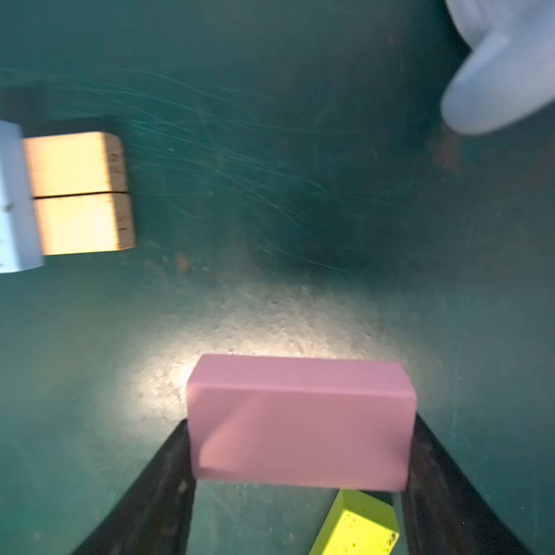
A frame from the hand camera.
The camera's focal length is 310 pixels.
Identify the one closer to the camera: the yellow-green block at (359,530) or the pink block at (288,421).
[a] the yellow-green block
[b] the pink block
[b] the pink block
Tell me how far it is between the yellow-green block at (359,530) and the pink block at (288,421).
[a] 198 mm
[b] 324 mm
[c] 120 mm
[c] 120 mm
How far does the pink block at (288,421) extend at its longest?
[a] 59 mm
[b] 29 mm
[a] 59 mm
